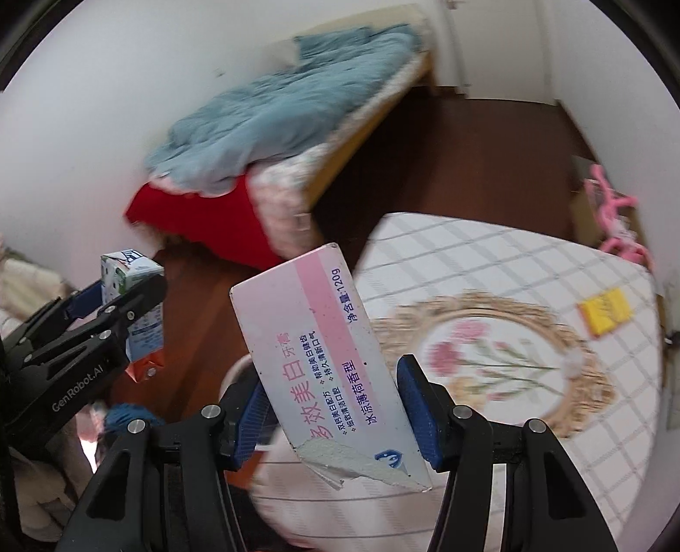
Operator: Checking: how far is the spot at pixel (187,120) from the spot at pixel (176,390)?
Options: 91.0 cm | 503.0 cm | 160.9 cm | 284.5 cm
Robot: 160.9 cm
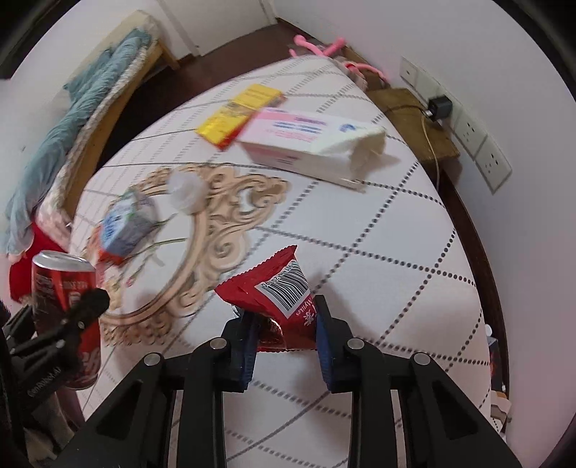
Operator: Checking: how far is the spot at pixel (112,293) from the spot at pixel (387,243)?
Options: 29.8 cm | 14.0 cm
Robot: 29.8 cm
